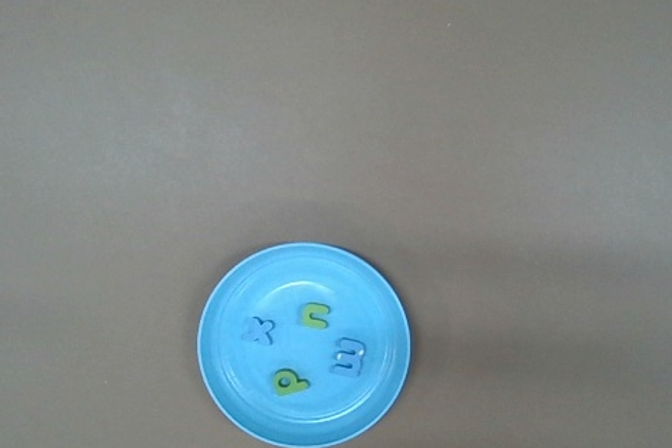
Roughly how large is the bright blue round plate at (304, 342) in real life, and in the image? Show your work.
Actual size ≈ 20.0 cm
Edge pixels: (197, 345), (409, 345)
Size in pixels = 409 - 197 = 212 px
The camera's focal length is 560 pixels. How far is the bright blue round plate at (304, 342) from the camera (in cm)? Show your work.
Depth = focal length · actual size / size in pixels = 560 · 20.0 / 212 = 52.8 cm
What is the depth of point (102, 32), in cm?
50.3
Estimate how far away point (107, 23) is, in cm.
50.2
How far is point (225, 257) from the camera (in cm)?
53.6
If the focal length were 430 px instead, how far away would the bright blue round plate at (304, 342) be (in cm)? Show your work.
Depth = focal length · actual size / size in pixels = 430 · 20.0 / 212 = 40.6 cm
